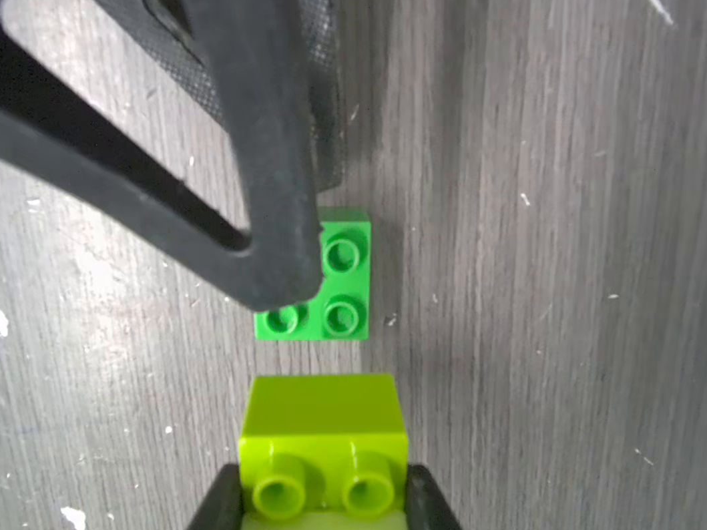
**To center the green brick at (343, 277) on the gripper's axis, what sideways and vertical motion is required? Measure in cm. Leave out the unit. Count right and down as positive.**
(-0.1, -2.4)

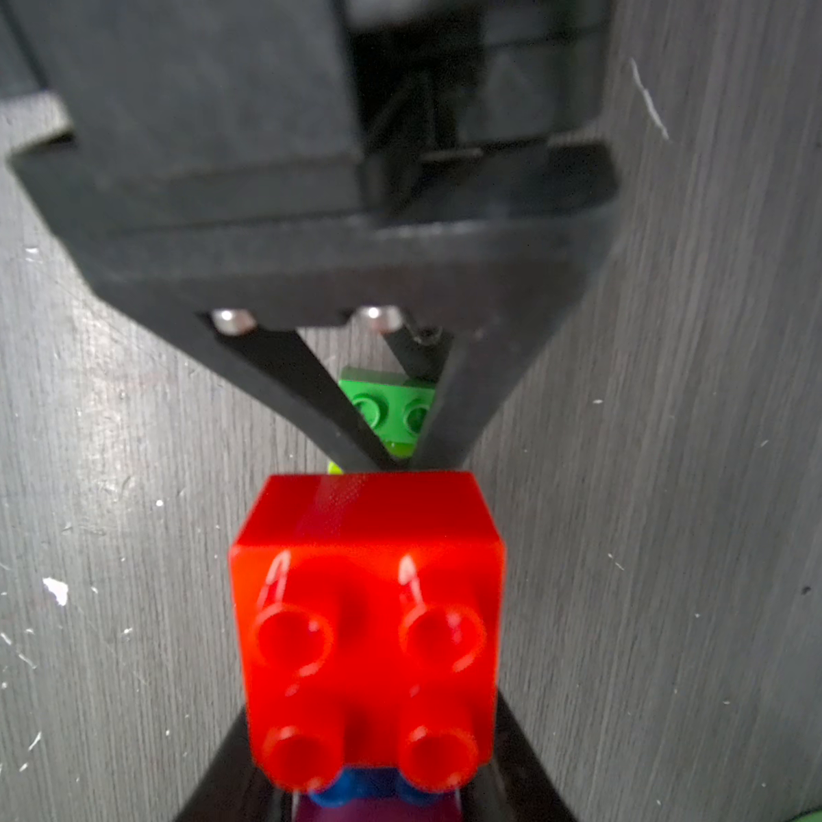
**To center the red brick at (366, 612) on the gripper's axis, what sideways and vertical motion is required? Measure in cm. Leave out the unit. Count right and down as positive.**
(-0.4, -4.1)

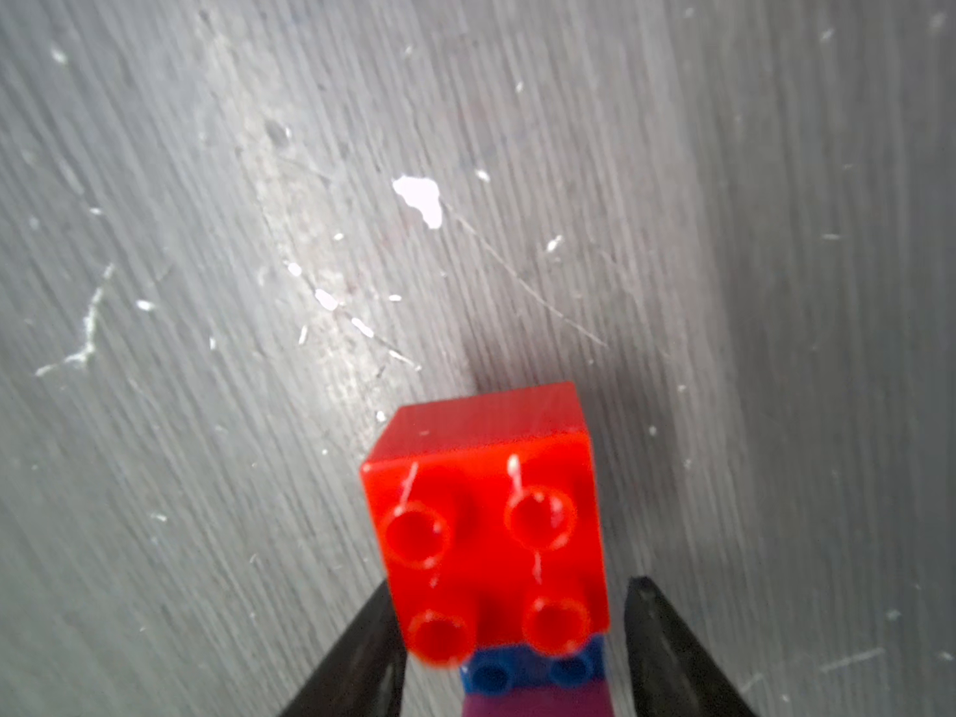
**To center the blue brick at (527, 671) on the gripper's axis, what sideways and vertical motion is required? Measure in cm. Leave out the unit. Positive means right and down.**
(-0.1, 0.4)

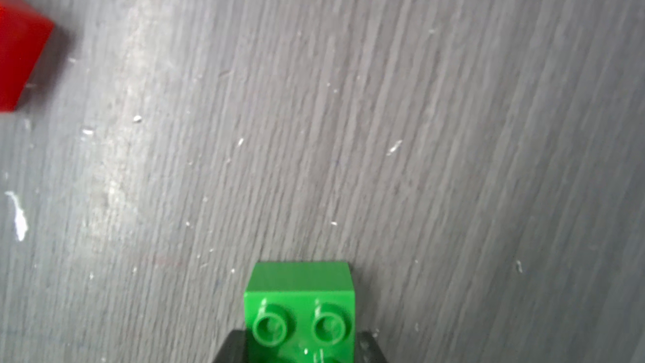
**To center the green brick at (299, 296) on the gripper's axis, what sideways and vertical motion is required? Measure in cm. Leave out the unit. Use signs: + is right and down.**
(-0.5, -1.7)

